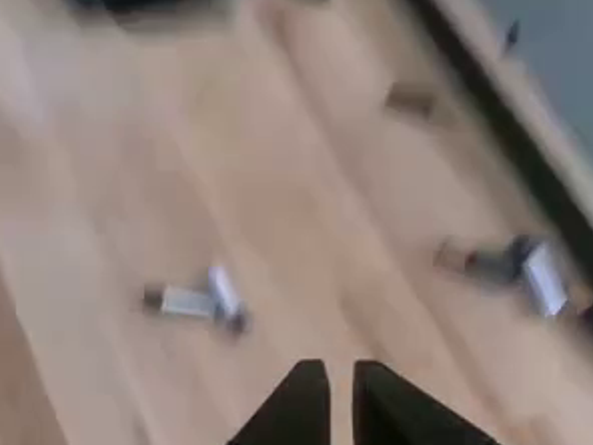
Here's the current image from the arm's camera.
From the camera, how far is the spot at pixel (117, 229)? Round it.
0.41 m
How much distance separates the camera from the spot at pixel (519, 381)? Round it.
0.38 m
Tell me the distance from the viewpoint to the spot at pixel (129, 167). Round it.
0.43 m
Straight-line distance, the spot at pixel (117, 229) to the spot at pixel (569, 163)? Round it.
0.29 m
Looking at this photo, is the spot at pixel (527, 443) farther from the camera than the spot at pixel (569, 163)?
No
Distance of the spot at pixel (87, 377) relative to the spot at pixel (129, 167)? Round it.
0.14 m
